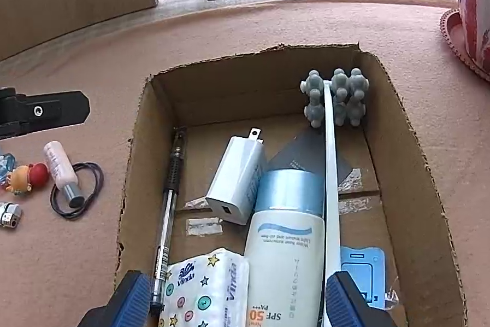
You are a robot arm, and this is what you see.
Let me know the depth of the patterned lighter.
Answer: 26.5 centimetres.
Which object lies further away from the lens, the long-handled massage roller or the pen?
Answer: The pen.
How wide should I open the fingers to get around the white charger?
Answer: 2.6 centimetres.
How far apart are the tissue pack at pixel (201, 324) and the white sunscreen bottle at pixel (281, 302) in real space, point to point?
Answer: 4.4 centimetres.
Is the tissue pack or the cardboard box the nearer one?
Answer: The tissue pack.
In terms of distance to the camera, which is greater: the white charger or the white sunscreen bottle?
Answer: The white charger.
